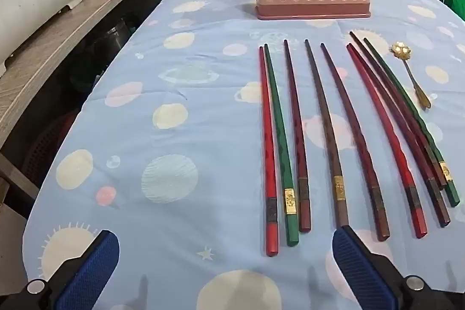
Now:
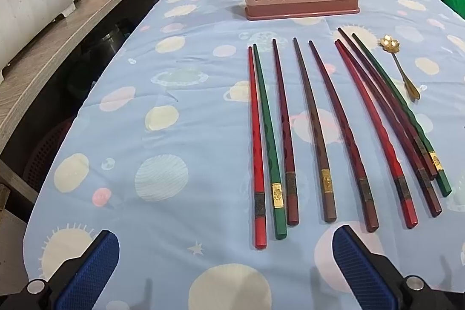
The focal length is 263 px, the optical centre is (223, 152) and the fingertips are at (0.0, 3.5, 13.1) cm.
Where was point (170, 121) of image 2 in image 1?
[178, 120]
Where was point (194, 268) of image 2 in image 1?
[202, 273]
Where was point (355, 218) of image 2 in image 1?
[366, 226]
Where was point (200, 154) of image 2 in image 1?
[209, 155]
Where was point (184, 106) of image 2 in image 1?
[193, 104]
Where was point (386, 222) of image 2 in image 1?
[396, 231]
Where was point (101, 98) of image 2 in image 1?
[106, 92]
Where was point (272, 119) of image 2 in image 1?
[284, 121]
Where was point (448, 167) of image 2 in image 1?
[456, 177]
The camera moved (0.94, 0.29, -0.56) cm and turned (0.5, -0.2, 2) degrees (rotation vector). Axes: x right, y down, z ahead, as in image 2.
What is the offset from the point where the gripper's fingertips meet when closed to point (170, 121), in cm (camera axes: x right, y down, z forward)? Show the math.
In image 1: (178, 120)
Lens distortion: small
Without the rotation = (178, 120) rotated by (-0.5, 0.2, -2) degrees = (178, 124)
Parallax in x = 178 - 170 = 8 px, too small to triangulate
Depth by eye: about 24.8 cm
Right of the camera: about -5.2 cm
Down from the camera: about -3.0 cm
From the fingertips = (right, down, depth) - fingertips = (-5.2, -3.0, 24.8) - (0.0, 3.5, 13.1) = (-5.2, -6.5, 11.7) cm
Would the fingertips close on that exact spot? no
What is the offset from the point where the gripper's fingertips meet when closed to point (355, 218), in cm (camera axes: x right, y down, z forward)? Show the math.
In image 1: (366, 226)
Lens distortion: too large to triangulate
Depth by eye: about 15.8 cm
Right of the camera: about 9.0 cm
Down from the camera: about 4.4 cm
From the fingertips = (right, down, depth) - fingertips = (9.0, 4.4, 15.8) - (0.0, 3.5, 13.1) = (9.0, 0.9, 2.7) cm
Would the fingertips close on that exact spot? no
